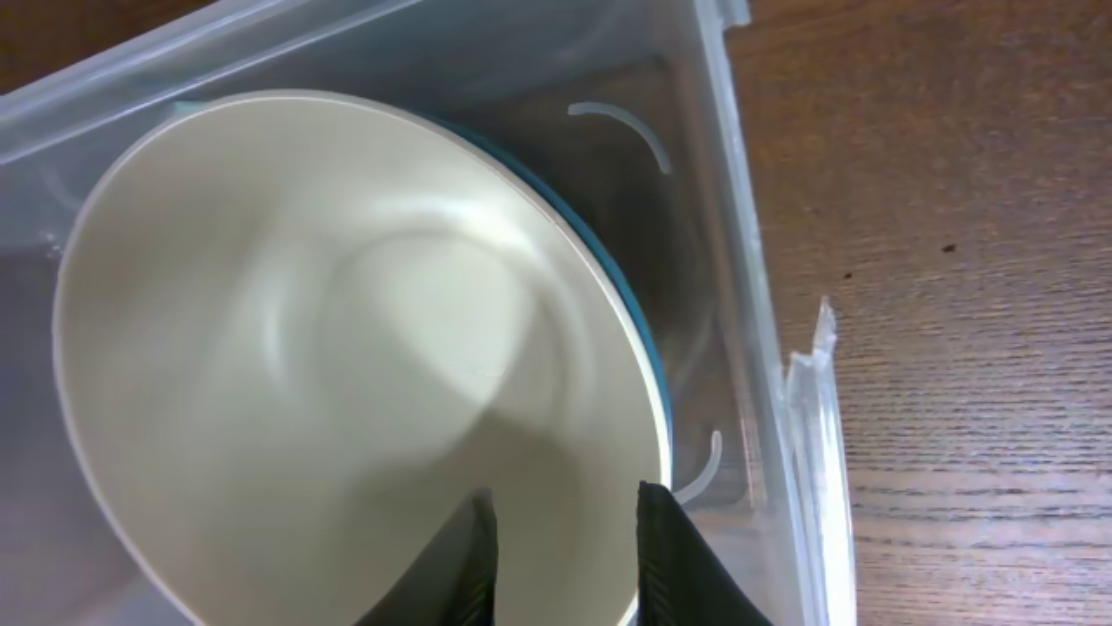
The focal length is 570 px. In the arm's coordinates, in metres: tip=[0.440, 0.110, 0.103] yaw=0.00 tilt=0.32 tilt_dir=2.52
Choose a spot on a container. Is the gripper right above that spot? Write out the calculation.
Container: pixel (584, 80)
Spot straight below the gripper: (635, 335)
Offset right in the image ≈ -0.019 m
Offset up in the image ≈ 0.085 m
Image right, in the arm's axes = (cos(yaw), sin(yaw)) = (cos(0.00), sin(0.00)) = (1.000, 0.000)
Image up, in the arm's axes = (-sin(yaw), cos(yaw)) = (0.000, 1.000)
Move = offset right · image right + offset up · image up = -0.019 · (1.000, 0.000) + 0.085 · (0.000, 1.000) = (-0.019, 0.085) m
New position = tip + move = (0.440, 0.110) + (-0.019, 0.085) = (0.421, 0.195) m
Length of the move = √((-0.019)² + 0.085²) = 0.087 m
Lined up (within 0.02 m)? 0.087 ≥ 0.02, so no
